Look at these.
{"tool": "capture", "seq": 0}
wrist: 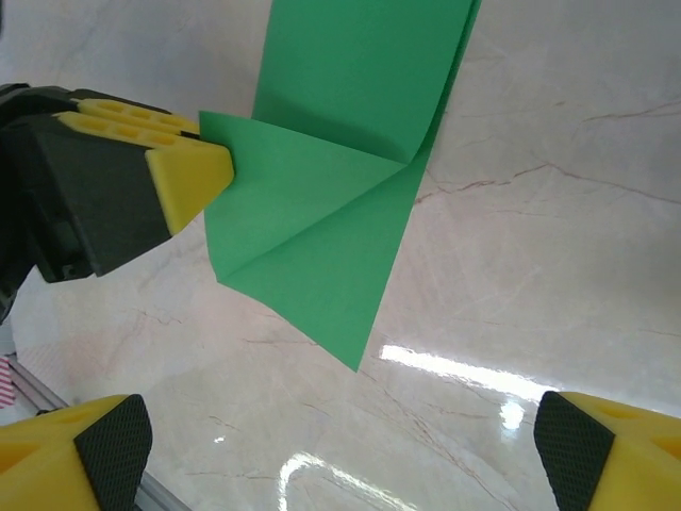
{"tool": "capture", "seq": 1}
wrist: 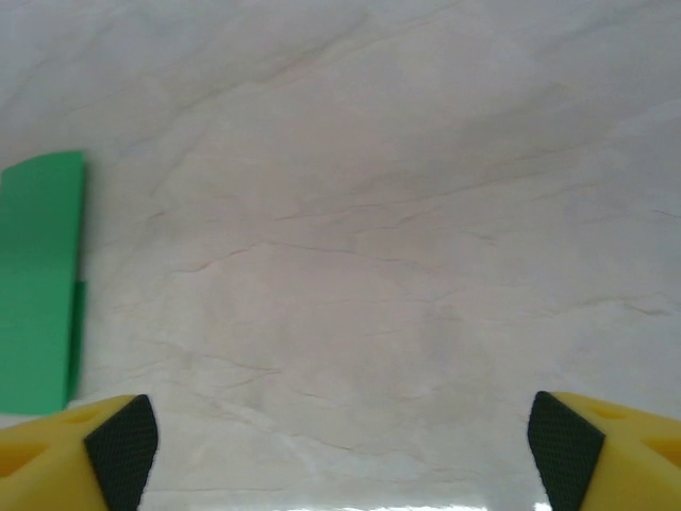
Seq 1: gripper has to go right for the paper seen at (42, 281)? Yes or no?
No.
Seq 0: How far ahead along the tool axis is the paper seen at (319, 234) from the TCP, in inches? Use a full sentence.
The remaining forward travel before the fingers are even with the paper seen at (319, 234) is 4.2 in.
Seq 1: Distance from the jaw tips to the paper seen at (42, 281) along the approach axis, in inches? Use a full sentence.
Along where the gripper points, the separation between its tips and the paper seen at (42, 281) is 8.1 in.
